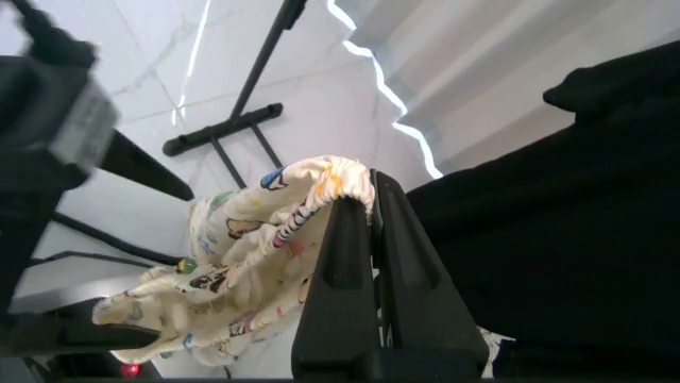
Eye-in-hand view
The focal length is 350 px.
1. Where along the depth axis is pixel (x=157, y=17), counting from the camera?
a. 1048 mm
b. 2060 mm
a
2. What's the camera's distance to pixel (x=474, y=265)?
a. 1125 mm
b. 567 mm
b
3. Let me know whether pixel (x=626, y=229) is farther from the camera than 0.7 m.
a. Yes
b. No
b
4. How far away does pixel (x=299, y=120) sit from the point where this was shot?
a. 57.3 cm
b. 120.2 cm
b
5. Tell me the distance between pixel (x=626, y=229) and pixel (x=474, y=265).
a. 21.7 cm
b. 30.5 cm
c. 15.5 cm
a
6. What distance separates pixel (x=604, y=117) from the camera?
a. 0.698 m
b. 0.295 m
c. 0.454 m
c
